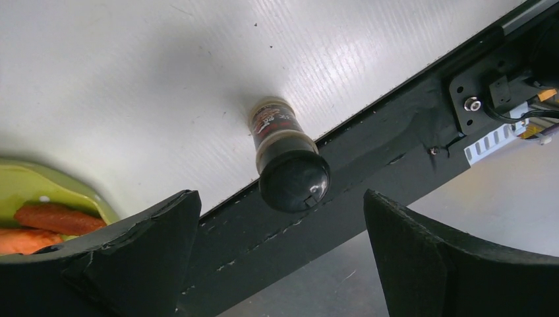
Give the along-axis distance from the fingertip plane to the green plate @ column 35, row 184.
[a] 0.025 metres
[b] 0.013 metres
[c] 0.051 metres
[c] 0.051 metres
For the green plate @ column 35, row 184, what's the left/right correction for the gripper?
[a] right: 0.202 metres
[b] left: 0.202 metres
[b] left: 0.202 metres
